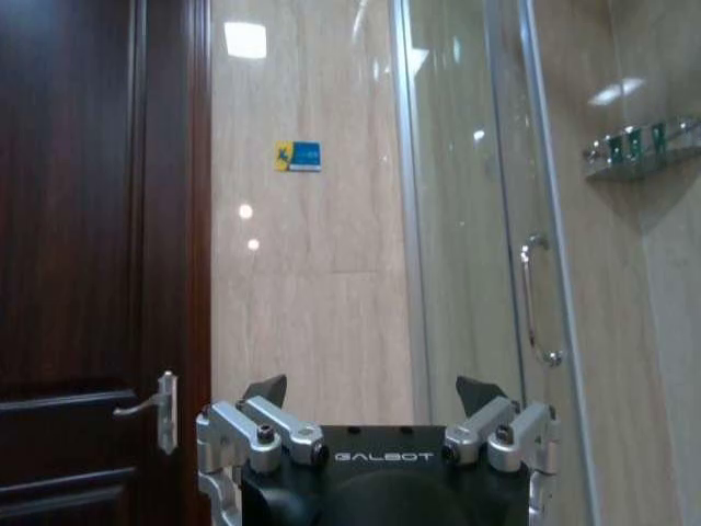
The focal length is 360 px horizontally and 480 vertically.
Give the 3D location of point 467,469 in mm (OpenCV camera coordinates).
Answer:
(40, 54, 127)

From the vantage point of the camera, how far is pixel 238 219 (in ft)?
2.894

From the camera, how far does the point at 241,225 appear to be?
882 millimetres

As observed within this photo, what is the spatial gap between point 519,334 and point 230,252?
0.650 m

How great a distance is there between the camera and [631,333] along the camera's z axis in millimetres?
1113

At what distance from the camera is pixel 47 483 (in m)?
0.801

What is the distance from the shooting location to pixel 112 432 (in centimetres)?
84.2

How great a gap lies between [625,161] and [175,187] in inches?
52.01

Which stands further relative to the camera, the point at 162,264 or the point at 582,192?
the point at 582,192

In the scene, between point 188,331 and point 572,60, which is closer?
point 188,331

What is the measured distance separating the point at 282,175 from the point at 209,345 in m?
0.360

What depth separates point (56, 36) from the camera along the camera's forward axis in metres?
0.924

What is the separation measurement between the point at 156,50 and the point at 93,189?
1.083 ft

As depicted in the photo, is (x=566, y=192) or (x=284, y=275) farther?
(x=566, y=192)

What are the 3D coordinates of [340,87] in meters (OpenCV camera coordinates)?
(-0.040, -0.377, 0.992)

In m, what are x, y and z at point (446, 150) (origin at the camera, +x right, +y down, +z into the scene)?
(0.246, -0.234, 0.952)

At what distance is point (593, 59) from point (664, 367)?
78.5 centimetres

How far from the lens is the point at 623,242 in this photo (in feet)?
3.784

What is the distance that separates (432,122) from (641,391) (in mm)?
900

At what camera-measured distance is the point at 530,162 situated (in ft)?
1.939

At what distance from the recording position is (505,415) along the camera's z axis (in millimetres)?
155
